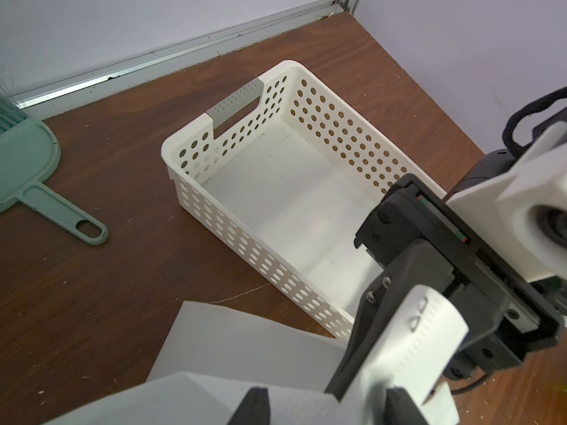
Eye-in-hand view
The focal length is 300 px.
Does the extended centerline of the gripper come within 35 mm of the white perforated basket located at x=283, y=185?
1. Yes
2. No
2

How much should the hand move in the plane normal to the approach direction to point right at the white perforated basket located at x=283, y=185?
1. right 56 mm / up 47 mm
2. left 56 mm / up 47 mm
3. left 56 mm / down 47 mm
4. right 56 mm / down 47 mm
3

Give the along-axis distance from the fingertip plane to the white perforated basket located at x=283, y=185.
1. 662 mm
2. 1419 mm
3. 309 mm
3

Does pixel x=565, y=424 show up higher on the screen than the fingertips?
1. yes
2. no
2

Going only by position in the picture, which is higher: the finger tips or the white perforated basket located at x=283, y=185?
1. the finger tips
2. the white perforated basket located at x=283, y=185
2

